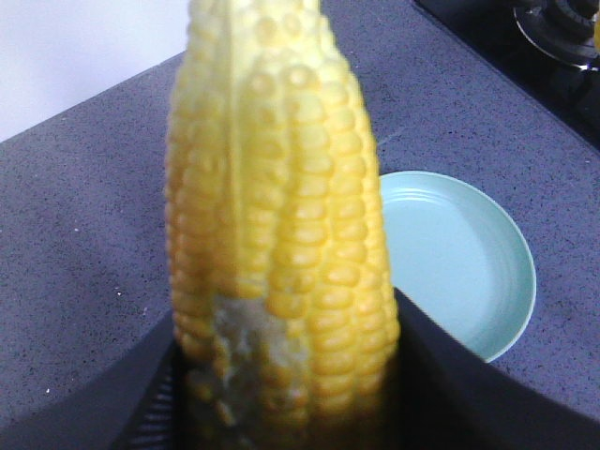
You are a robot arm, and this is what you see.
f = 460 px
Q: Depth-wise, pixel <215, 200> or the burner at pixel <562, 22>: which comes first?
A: pixel <215, 200>
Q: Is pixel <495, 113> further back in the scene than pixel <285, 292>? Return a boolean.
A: true
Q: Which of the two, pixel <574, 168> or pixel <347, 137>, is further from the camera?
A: pixel <574, 168>
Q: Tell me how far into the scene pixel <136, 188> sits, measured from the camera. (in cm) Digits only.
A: 51.0
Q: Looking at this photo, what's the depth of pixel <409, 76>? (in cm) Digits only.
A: 58.1
